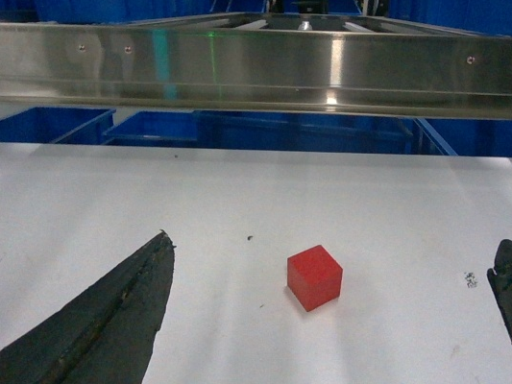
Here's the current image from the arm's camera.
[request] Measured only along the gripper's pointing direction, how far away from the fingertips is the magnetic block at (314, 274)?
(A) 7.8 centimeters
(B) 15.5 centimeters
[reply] (B) 15.5 centimeters
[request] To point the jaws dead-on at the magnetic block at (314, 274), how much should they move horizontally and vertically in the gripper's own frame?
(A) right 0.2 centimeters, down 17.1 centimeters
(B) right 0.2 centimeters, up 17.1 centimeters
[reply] (A) right 0.2 centimeters, down 17.1 centimeters
